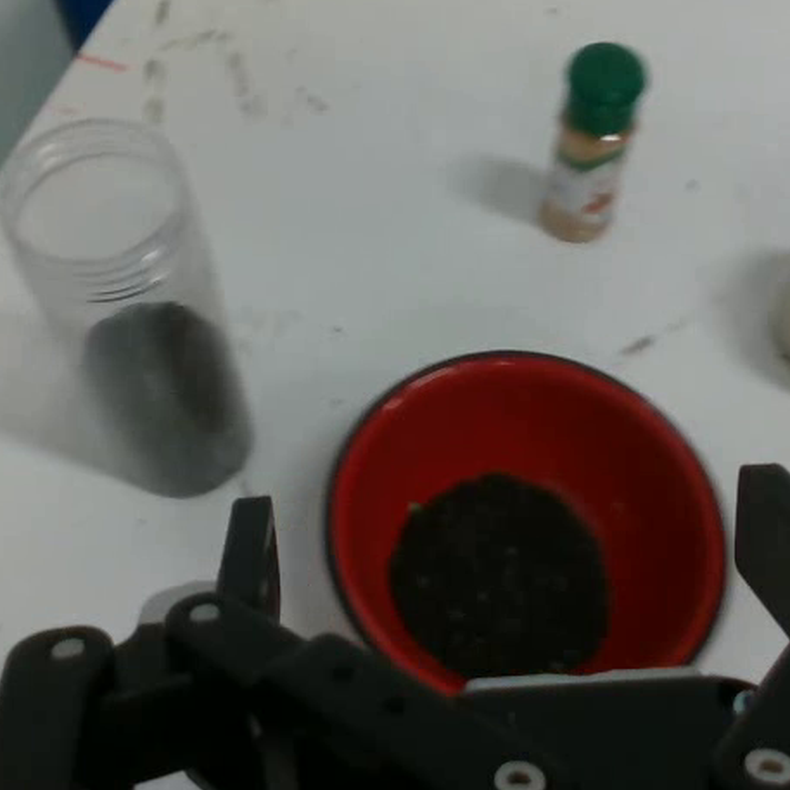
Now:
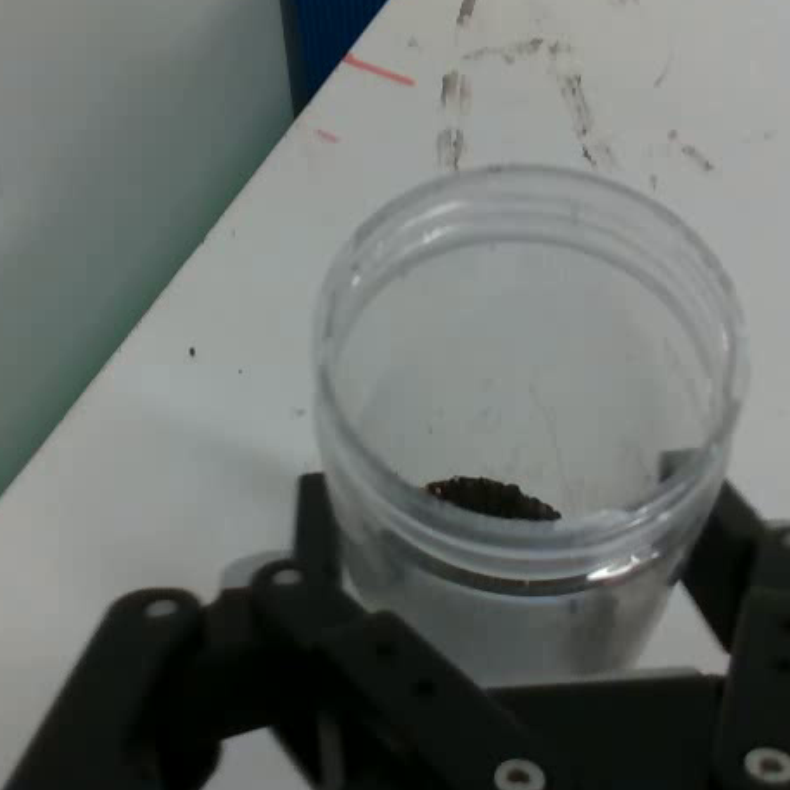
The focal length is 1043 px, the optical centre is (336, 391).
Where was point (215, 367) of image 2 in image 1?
[1, 272]
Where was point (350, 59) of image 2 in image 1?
[81, 56]
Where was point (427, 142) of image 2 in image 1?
[138, 109]
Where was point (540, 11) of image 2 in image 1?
[213, 10]
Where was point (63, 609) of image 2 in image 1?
out of view
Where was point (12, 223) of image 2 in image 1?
out of view
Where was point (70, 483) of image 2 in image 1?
out of view
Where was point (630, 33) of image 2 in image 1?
[273, 21]
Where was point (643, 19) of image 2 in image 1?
[283, 10]
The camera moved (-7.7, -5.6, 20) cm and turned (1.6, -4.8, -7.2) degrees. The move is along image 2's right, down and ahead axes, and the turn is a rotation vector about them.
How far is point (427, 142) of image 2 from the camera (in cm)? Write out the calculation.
Same point in image 1: (138, 109)
Lens distortion: small
Corrected for the turn = (138, 109) rotated by (-1.6, 4.8, 7.2) degrees = (262, 126)
Disparity in x = 262 - 427 = -165 px
Pixels from centre = 262 - 336 = -74 px
Depth = (focal length * move right - pixels from centre * move ahead) / disparity = (1043 * (-7.7) - (-74) * 20) / (-165) = (-8031.1 - (-1480)) / (-165) = -6551.1 / (-165) = 39.7 cm
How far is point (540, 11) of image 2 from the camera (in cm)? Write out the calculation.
Same point in image 1: (213, 10)
Lens distortion: small
Corrected for the turn = (213, 10) rotated by (-1.6, 4.8, 7.2) degrees = (348, 37)
Disparity in x = 348 - 540 = -192 px
Pixels from centre = 348 - 336 = 12 px
Depth = (focal length * move right - pixels from centre * move ahead) / disparity = (1043 * (-7.7) - 12 * 20) / (-192) = (-8031.1 - 240) / (-192) = -8271.1 / (-192) = 43.1 cm
